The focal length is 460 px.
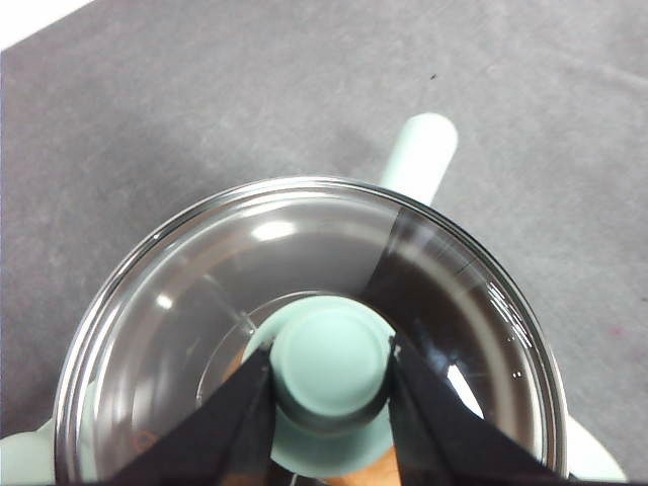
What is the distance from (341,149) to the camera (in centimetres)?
38.3

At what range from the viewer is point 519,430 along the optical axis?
6.21 inches

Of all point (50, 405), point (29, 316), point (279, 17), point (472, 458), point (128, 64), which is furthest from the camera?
point (279, 17)

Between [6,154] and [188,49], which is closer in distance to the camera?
[6,154]

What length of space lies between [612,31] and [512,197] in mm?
237

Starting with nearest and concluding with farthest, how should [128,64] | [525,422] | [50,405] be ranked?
[525,422] → [50,405] → [128,64]

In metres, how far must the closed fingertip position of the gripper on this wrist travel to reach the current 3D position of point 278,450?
0.027

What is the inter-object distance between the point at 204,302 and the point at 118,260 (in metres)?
0.191

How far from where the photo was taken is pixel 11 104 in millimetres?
383

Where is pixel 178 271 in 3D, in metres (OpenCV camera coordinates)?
(-0.056, 0.010, 0.168)

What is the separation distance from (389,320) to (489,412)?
50mm

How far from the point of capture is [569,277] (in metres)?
0.347

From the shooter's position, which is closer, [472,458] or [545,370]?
[472,458]

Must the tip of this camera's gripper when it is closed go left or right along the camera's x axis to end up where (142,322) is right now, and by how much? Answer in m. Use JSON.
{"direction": "left", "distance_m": 0.066}

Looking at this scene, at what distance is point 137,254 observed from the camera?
0.163m

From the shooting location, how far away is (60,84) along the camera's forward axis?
394 mm

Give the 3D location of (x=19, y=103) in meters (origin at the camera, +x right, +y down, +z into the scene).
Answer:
(-0.259, -0.116, 0.383)

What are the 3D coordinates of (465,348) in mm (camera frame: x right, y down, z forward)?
(51, 40, 175)

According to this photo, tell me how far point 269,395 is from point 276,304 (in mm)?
83

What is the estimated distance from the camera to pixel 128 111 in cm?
38.6

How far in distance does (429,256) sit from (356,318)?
0.077 meters

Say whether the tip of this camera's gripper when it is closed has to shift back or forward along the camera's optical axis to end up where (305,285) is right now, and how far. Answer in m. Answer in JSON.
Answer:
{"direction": "forward", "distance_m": 0.064}

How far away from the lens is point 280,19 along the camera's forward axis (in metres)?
0.441

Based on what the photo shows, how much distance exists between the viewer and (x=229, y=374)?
0.163m

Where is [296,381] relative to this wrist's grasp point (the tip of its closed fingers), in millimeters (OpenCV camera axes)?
(-9, 2, -16)

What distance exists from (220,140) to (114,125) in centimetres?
8.7
